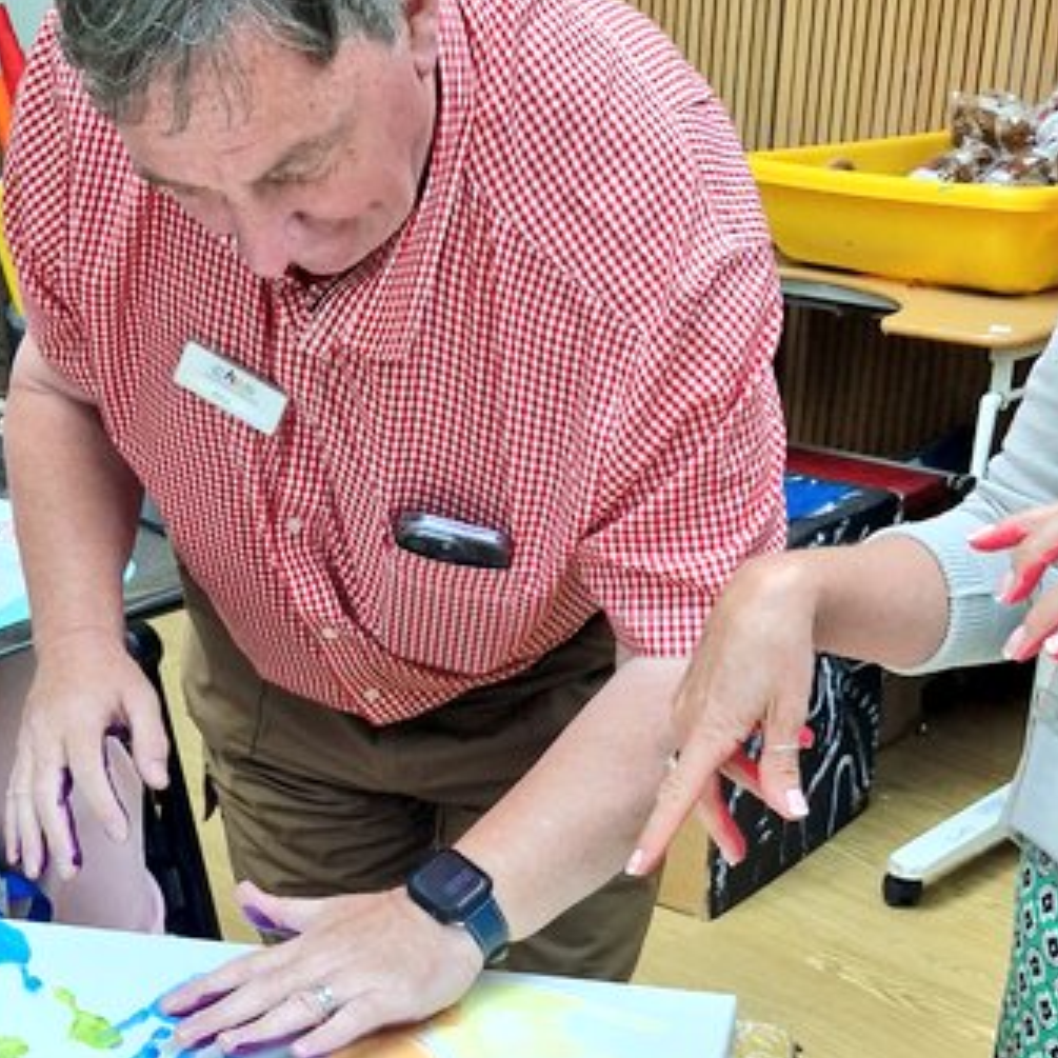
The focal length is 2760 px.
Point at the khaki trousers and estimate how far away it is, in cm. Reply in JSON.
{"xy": [396, 784], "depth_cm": 188.9}
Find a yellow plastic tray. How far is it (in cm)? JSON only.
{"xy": [920, 219], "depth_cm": 309.8}
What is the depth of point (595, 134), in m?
1.586
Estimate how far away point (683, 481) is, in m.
1.620
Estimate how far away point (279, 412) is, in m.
1.661
